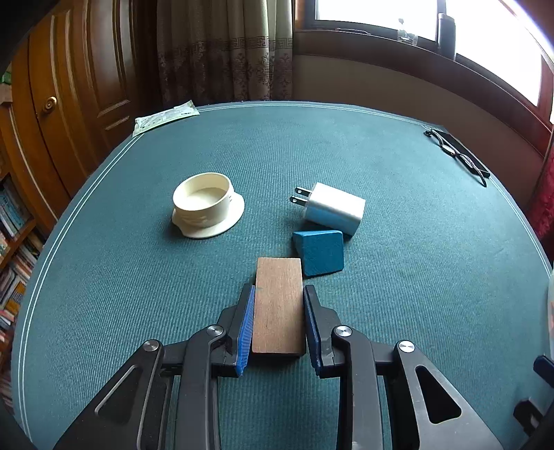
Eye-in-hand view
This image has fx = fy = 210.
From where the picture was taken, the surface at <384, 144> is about 28 centimetres away.
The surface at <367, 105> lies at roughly 61 centimetres from the camera.
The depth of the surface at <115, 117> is 67 centimetres.
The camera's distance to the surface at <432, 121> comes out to 49 centimetres.
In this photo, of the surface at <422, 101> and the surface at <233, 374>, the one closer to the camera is the surface at <233, 374>.
